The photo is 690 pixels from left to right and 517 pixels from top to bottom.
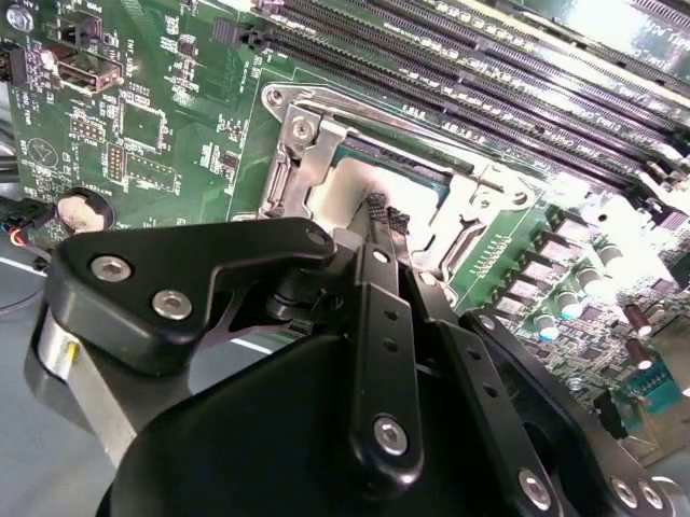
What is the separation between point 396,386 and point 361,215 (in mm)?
90

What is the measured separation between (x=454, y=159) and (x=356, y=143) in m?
0.034

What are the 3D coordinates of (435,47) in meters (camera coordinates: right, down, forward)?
(0.028, -0.063, 0.128)

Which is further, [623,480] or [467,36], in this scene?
[467,36]

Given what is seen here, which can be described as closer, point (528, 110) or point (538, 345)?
point (528, 110)

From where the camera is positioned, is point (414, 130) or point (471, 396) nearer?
point (471, 396)

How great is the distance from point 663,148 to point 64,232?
9.43 inches

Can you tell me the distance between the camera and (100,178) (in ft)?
0.574

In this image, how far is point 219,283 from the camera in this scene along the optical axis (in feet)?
0.286

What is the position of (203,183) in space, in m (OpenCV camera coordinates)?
(-0.056, -0.029, 0.170)

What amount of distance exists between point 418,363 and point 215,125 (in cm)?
11.1

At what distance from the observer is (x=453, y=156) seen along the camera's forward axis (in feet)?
0.485

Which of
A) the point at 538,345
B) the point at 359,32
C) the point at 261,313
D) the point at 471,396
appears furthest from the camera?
the point at 538,345

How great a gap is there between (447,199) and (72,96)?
5.59 inches

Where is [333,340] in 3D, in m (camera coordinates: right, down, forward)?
(-0.002, 0.017, 0.088)

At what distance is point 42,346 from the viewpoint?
0.248 ft

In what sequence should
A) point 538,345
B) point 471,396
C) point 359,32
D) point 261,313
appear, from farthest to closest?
1. point 538,345
2. point 359,32
3. point 261,313
4. point 471,396

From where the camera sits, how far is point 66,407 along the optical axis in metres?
0.079

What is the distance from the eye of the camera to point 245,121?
0.152 meters

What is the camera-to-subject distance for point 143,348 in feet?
0.220

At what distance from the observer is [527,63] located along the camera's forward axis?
0.418 feet

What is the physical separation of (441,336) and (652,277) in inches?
4.93

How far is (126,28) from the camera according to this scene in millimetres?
139
